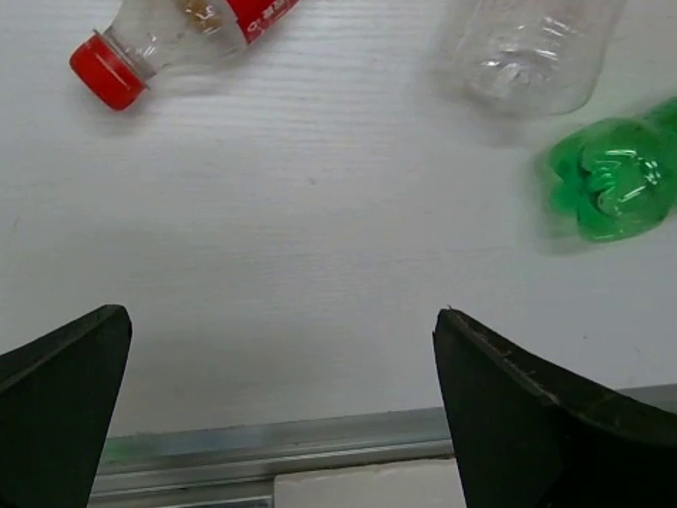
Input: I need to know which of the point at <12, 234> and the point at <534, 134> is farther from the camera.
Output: The point at <534, 134>.
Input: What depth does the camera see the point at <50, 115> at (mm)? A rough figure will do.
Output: 252 mm.
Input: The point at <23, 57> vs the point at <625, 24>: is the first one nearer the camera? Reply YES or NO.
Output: YES.
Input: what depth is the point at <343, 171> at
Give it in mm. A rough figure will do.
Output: 290 mm.
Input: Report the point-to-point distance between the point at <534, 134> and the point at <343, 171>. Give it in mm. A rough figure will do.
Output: 108 mm.
